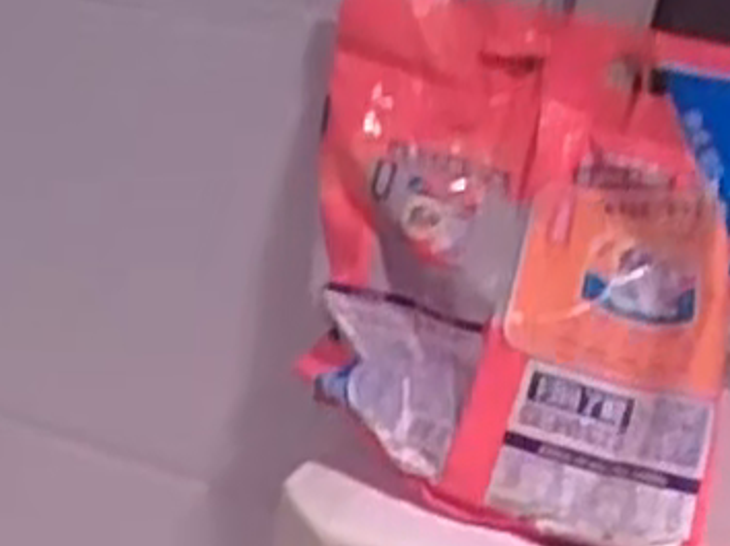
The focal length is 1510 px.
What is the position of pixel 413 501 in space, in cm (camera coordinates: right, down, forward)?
(2.6, 12.3, 81.3)

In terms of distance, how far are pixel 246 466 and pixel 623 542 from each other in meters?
0.28

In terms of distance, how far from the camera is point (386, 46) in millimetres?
861

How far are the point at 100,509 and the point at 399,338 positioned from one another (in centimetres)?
27.0

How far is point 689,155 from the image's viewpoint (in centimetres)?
82.7

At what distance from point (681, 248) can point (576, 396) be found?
0.310ft

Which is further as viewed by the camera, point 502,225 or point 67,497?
point 67,497

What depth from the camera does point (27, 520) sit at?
1.03 meters

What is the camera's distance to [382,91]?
865 mm

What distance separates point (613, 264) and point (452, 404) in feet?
0.37

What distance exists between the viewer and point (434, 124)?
33.92 inches

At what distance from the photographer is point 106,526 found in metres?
1.00

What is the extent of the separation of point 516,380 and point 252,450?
23.9 cm

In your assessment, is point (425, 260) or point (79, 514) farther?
point (79, 514)

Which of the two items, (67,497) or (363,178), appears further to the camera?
(67,497)

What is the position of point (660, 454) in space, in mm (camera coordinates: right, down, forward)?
(148, 92, 781)

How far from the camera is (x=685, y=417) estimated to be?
0.79 m

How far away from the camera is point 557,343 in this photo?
0.81 metres

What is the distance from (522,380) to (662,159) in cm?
13.9

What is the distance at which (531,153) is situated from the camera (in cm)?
86.0

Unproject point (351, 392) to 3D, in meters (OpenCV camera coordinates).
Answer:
(-0.007, 0.065, 0.826)
